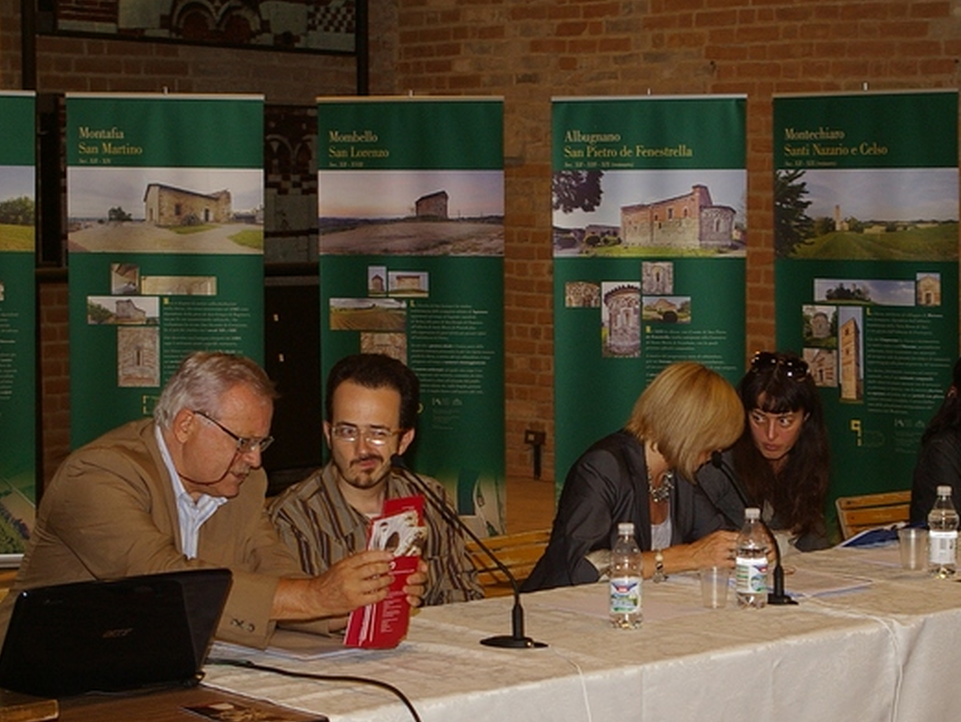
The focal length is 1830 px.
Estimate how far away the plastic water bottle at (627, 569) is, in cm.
362.5
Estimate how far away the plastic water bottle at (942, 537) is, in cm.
426.6
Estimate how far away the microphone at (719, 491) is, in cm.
394.3
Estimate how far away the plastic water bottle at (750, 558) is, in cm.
386.0
